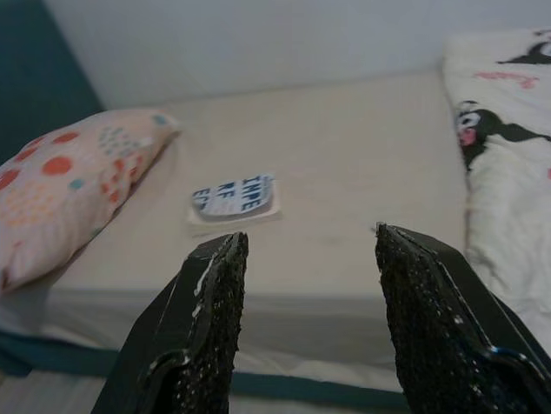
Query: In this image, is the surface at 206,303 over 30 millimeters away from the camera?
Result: yes
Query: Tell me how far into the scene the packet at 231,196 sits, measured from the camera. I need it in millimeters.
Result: It's about 797 millimeters away.
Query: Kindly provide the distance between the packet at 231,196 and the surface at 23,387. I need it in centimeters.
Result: Straight line: 88 centimeters.
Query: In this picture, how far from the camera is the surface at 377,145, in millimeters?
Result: Depth: 842 millimeters.
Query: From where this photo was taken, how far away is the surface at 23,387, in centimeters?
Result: Maybe 105 centimeters.
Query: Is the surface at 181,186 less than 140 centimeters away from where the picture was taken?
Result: yes
